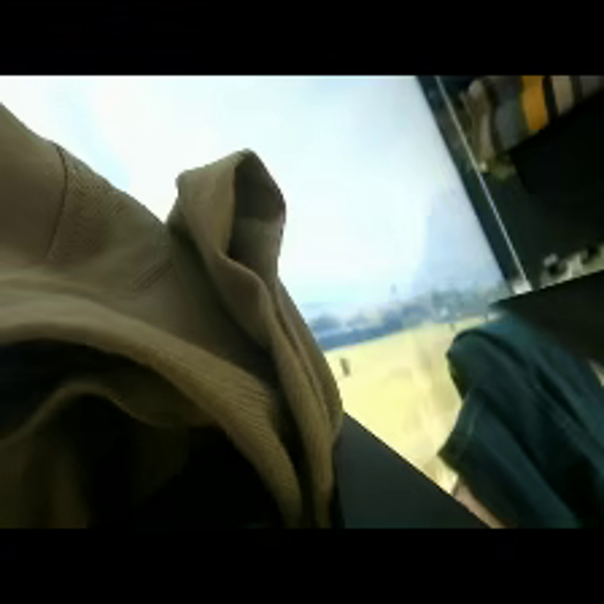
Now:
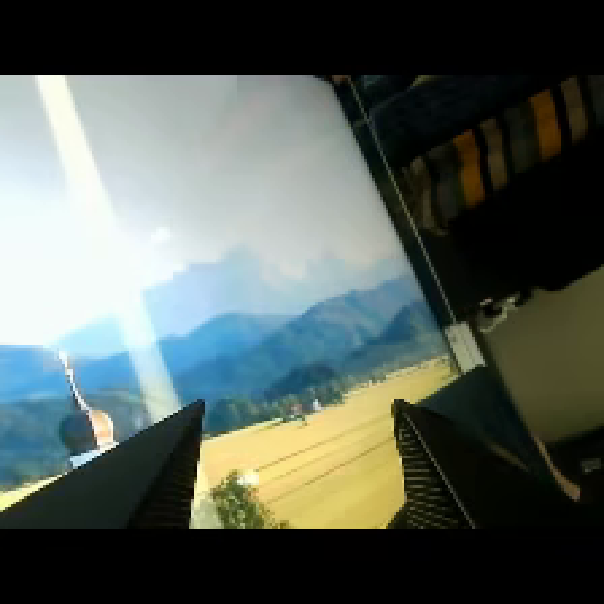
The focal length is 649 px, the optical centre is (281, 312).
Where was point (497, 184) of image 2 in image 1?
[562, 107]
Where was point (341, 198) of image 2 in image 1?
[391, 119]
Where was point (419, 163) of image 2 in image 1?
[477, 86]
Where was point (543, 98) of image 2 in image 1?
out of view
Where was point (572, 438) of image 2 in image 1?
out of view
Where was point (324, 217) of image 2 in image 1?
[373, 136]
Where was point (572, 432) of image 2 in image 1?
out of view
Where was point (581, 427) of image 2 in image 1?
out of view
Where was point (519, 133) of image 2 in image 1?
out of view
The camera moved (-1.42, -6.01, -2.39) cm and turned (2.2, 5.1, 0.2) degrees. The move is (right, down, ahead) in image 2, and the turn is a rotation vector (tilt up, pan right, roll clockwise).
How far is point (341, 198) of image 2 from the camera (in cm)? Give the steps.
Same point in image 1: (391, 119)
Lens distortion: small
With the camera's turn undone = (391, 119) rotated by (-2.2, -5.1, -0.2) degrees = (331, 148)
Disparity in y = 148 − 198 = -50 px
Pixels from centre = 148 − 312 = -164 px
Depth = (focal length × move down − pixels from centre × move ahead) / disparity = (649 × (-6.01) − (-164) × (-2.39)) / (-50) = (-3900.49 − 391.96) / (-50) = -4292.45 / (-50) = 85.8 cm
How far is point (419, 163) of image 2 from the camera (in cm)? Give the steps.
Same point in image 1: (477, 86)
Lens distortion: small
With the camera's turn undone = (477, 86) rotated by (-2.2, -5.1, -0.2) degrees = (413, 118)
Disparity in y = 118 − 163 = -45 px
Pixels from centre = 118 − 312 = -194 px
Depth = (focal length × move down − pixels from centre × move ahead) / disparity = (649 × (-6.01) − (-194) × (-2.39)) / (-45) = (-3900.49 − 463.66) / (-45) = -4364.15 / (-45) = 97.0 cm
